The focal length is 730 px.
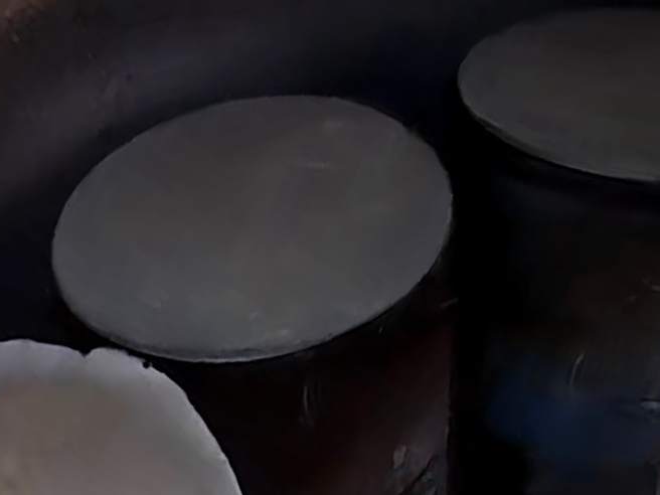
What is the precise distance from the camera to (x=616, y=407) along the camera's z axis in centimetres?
99.4

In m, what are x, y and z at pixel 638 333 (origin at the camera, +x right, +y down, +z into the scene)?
(0.373, 0.104, 0.906)

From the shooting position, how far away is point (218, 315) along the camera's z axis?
598 millimetres

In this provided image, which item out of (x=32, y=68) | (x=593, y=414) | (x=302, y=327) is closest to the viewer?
(x=302, y=327)

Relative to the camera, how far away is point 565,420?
103.4 centimetres

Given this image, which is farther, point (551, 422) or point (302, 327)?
point (551, 422)

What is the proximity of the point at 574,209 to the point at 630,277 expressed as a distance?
117 mm

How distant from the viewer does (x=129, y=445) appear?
0.49m

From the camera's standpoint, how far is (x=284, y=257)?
630 millimetres

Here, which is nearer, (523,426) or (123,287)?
(123,287)

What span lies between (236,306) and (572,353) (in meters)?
0.52

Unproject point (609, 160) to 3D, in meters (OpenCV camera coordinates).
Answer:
(0.391, -0.122, 1.050)

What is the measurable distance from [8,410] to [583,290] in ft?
2.10

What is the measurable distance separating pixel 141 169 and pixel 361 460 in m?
0.38

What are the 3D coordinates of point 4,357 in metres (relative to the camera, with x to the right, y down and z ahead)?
(-0.244, 0.083, 0.533)

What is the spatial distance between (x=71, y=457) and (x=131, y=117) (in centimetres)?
57.1

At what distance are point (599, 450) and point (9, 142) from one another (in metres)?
0.91

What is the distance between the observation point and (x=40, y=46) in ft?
2.64

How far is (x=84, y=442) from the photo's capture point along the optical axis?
49.4 cm

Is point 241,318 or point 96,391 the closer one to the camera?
point 96,391

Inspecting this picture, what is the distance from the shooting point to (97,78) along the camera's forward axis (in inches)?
35.13

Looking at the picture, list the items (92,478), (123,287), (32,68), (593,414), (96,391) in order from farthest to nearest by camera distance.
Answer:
(593,414) → (32,68) → (123,287) → (96,391) → (92,478)

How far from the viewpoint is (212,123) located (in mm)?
789
